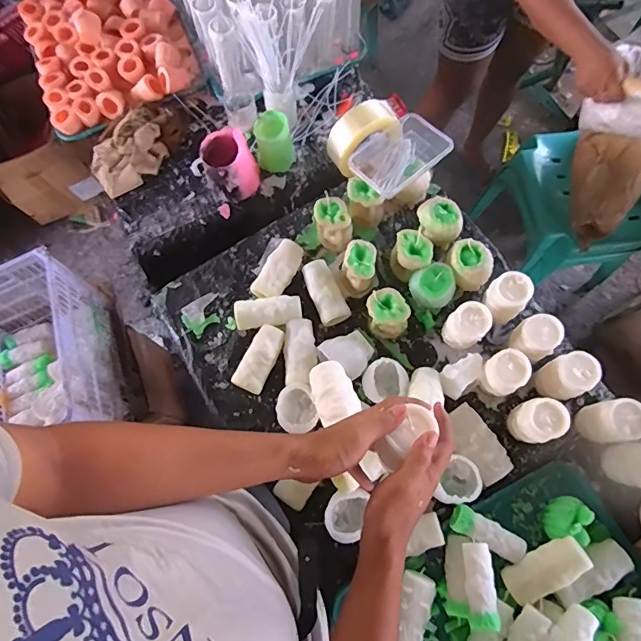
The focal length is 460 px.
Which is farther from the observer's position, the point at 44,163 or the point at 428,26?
the point at 428,26

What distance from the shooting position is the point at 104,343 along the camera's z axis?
1.048 meters

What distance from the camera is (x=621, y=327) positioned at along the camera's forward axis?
134.6 centimetres

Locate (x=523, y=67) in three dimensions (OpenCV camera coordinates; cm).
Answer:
(57.0, -70.8, 130.0)

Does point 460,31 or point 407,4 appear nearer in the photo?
point 460,31

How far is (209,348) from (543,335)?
1.774ft

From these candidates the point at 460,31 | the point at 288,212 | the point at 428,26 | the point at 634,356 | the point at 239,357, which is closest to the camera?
the point at 239,357

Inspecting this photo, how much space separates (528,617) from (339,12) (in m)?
1.069

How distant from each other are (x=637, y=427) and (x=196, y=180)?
2.801 feet

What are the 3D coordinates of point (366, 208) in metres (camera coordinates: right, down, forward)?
(0.081, -0.199, 0.821)

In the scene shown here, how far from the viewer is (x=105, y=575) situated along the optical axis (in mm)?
289

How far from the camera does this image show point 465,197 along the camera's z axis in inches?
64.78

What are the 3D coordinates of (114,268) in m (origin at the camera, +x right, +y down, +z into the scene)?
(-0.709, -0.179, 1.598)

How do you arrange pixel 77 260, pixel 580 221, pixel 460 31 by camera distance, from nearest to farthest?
pixel 580 221 → pixel 460 31 → pixel 77 260

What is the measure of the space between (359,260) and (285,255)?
5.25 inches

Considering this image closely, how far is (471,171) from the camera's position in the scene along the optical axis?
1.603 metres

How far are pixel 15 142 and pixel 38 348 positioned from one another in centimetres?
93.9

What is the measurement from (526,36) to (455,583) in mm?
1312

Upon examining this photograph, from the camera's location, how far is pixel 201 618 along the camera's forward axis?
0.315 m

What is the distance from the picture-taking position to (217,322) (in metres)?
0.827

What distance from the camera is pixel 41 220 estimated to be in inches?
63.57

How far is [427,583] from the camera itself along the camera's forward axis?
2.106 feet

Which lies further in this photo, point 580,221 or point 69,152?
point 69,152
